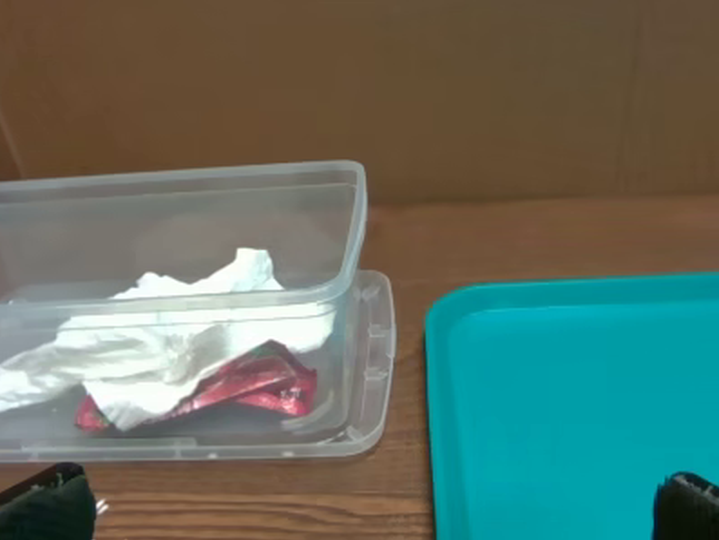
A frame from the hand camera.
side offset the red wrapper ... 2.6 inches to the left
axial distance tip to the red wrapper ... 8.5 inches
